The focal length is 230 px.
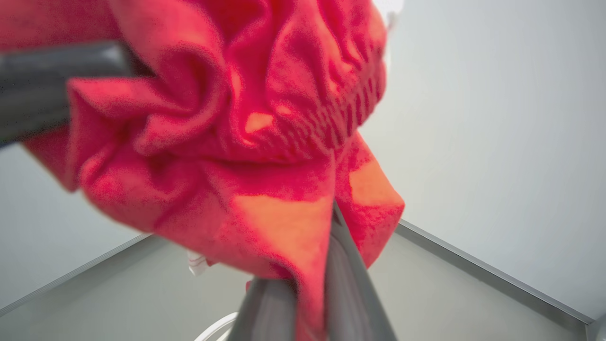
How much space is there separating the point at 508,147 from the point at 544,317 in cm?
44.9

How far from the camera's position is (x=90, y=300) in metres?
0.512

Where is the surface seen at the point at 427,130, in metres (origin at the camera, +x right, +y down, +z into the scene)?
(0.279, -0.087, 0.513)

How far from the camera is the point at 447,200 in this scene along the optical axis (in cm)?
54.3

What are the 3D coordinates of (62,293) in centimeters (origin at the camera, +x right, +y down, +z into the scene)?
(-56.8, 29.4, 51.8)

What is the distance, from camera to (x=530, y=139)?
0.401 meters

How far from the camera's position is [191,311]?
0.508 m

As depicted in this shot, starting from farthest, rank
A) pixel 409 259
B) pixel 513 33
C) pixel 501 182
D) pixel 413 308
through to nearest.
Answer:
1. pixel 409 259
2. pixel 413 308
3. pixel 501 182
4. pixel 513 33

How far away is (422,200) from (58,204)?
0.777 meters

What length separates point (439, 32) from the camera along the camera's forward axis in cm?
42.7

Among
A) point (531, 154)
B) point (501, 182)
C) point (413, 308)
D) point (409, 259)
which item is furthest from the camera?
point (409, 259)

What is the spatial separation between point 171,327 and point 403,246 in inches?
24.47

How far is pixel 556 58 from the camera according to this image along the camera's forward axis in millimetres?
340

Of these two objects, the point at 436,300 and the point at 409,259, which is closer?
the point at 436,300

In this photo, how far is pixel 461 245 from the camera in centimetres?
56.1

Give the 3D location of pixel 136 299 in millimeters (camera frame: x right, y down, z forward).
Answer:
(-381, 300, 521)

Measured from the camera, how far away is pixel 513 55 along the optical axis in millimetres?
373

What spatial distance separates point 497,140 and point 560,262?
0.924 feet

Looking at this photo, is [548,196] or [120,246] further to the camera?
[120,246]

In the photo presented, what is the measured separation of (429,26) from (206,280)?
2.427ft

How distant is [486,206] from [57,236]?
880mm

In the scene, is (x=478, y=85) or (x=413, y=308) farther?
(x=413, y=308)

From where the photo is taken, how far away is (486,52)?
39.4cm
